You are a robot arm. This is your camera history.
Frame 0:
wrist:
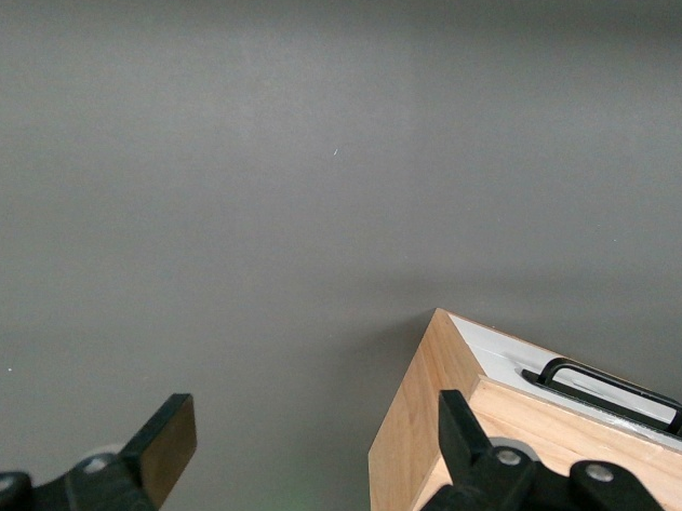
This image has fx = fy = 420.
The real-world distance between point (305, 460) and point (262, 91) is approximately 21.4 in.
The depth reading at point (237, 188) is 22.2 in.
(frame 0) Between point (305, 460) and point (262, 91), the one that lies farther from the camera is point (305, 460).
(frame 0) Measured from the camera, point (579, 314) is 23.1 in away.
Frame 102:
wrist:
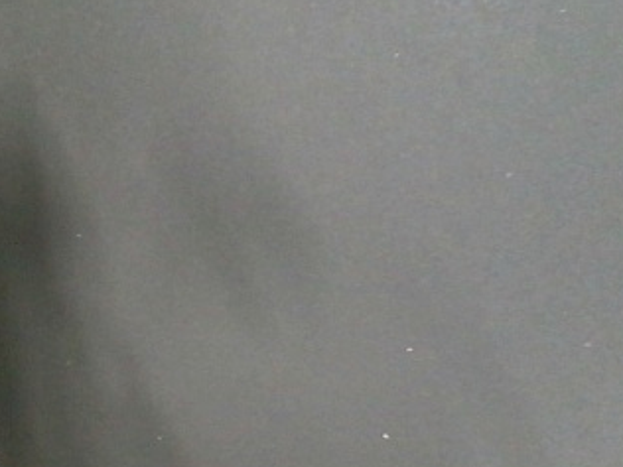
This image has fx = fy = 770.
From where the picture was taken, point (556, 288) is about 10.3 in away.
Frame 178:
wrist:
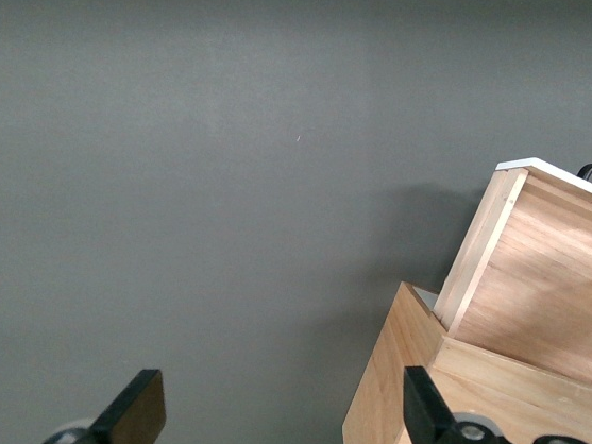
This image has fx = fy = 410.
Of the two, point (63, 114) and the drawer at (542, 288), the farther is point (63, 114).
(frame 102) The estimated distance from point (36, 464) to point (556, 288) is 8.0 in.
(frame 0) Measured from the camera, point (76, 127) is 21.9 in away.
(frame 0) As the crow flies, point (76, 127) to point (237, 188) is 8.9 in.
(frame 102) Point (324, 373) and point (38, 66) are 6.1 in apart.
